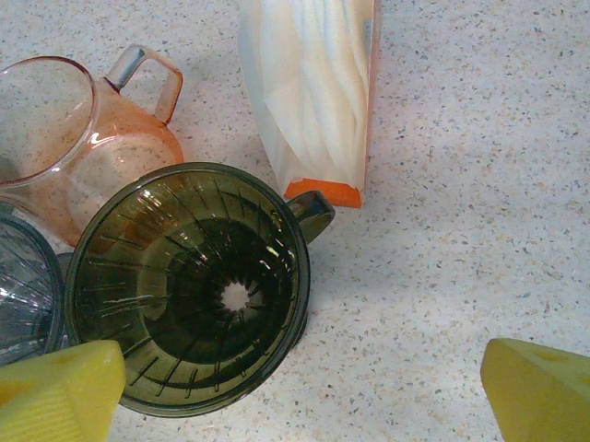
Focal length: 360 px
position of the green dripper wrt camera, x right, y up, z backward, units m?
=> (-0.057, -0.036, -0.212)
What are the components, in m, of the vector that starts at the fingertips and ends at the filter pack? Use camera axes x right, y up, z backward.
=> (0.007, 0.101, -0.087)
